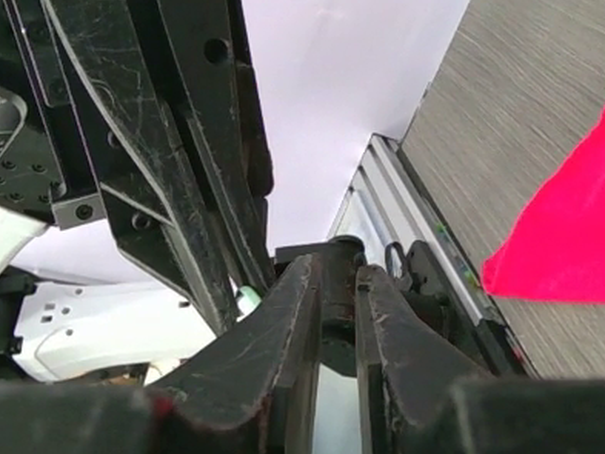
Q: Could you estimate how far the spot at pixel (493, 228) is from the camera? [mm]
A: 516
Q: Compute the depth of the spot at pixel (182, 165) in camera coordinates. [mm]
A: 185
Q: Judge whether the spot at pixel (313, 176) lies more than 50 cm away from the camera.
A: Yes.
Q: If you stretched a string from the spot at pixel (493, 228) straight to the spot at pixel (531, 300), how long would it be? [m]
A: 0.081
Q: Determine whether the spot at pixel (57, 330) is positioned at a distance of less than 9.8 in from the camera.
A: No.
